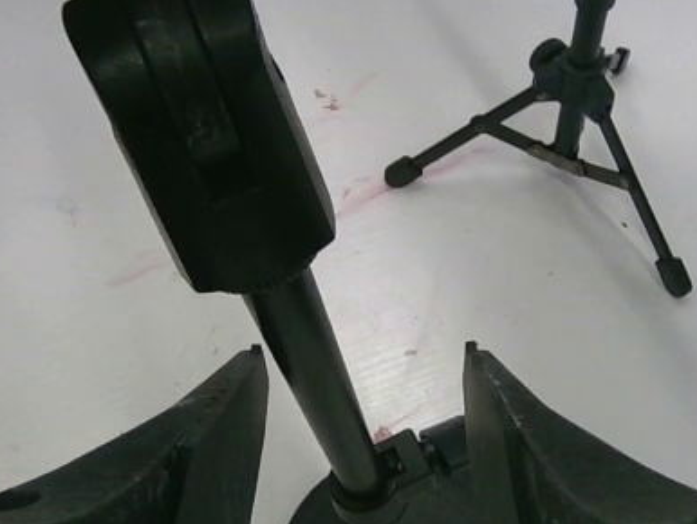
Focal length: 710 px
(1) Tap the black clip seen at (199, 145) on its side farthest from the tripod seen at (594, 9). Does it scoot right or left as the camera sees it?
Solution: Right
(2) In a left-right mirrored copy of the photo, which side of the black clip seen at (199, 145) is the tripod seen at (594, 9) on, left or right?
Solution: Left
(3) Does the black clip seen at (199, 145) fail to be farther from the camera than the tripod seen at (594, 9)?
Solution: Yes
